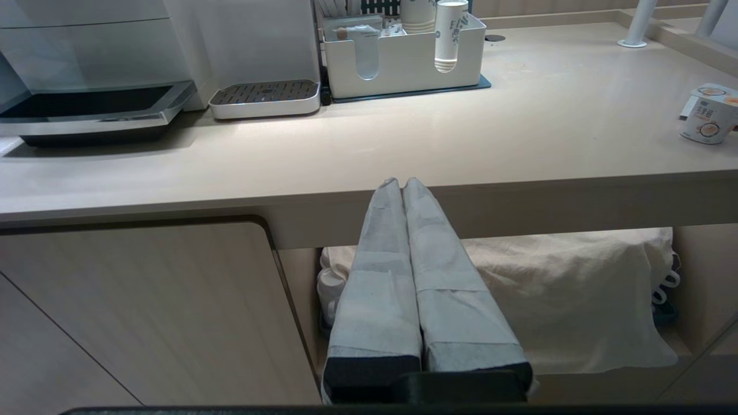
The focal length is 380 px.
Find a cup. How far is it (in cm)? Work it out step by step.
Pixel: (711, 115)
Opposite edges: (706, 144), (716, 84)
Apparent size = sqrt((716 - 706)^2 + (144 - 84)^2) = 61 px
Actual size ≈ 8.1 cm
Depth = focal length * actual size / apparent size = 380 * 8.1 / 61 = 50.5 cm
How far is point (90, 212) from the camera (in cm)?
49.5
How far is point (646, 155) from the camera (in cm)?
50.2
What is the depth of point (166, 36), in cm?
60.1
